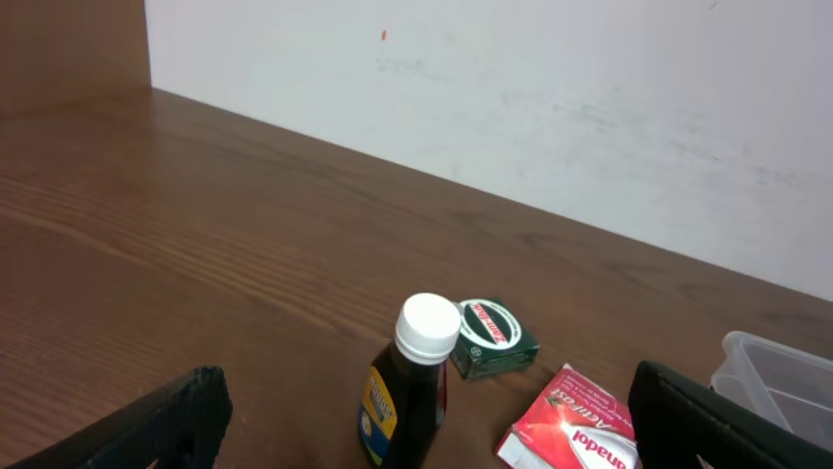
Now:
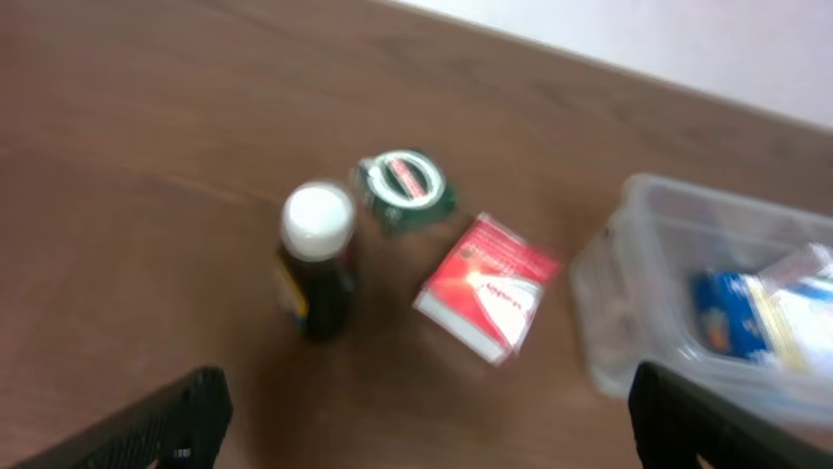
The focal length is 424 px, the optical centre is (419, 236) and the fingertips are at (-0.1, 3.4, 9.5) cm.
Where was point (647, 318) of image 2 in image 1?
out of view
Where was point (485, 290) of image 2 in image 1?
[579, 440]
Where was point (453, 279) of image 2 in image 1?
[544, 424]
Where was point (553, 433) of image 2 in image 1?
out of view
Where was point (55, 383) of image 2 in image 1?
out of view
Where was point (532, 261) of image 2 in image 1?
[627, 415]
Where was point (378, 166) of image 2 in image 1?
[462, 308]
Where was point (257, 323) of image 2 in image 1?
[332, 451]
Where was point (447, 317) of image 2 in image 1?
[537, 467]
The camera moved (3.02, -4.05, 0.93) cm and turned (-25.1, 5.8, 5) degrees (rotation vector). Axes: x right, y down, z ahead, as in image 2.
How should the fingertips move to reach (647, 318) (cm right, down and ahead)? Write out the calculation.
Same point in image 1: out of view, so can't triangulate
Estimated depth ~ 23.3 cm
Right of the camera = (x - centre x) * depth / focal length = (647 - 419) * 23.3 / 424 = 12.5 cm
Down from the camera = (y - centre y) * depth / focal length = (318 - 236) * 23.3 / 424 = 4.5 cm
From the fingertips = (right, down, depth) - fingertips = (12.5, 4.5, 23.3) - (-0.1, 3.4, 9.5) = (12.6, 1.1, 13.8) cm
Between the fingers? no
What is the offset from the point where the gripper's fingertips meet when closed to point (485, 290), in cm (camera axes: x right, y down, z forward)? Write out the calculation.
Same point in image 1: (579, 440)
Lens distortion: small
Without the rotation = (579, 440) rotated by (25.1, -5.8, -5) degrees = (526, 227)
Disparity in y = 227 - 290 = -63 px
Pixels from centre = 227 - 236 = -9 px
Depth = (focal length * move down - pixels from centre * move ahead) / disparity = (424 * (-4.05) - (-9) * 0.93) / (-63) = (-1717.2 - (-8.37)) / (-63) = -1708.83 / (-63) = 27.1 cm
Right of the camera = (x - centre x) * depth / focal length = (485 - 419) * 27.1 / 424 = 4.2 cm
Down from the camera = (y - centre y) * depth / focal length = (290 - 236) * 27.1 / 424 = 3.5 cm
From the fingertips = (right, down, depth) - fingertips = (4.2, 3.5, 27.1) - (-0.1, 3.4, 9.5) = (4.3, 0.1, 17.6) cm
Between the fingers? no
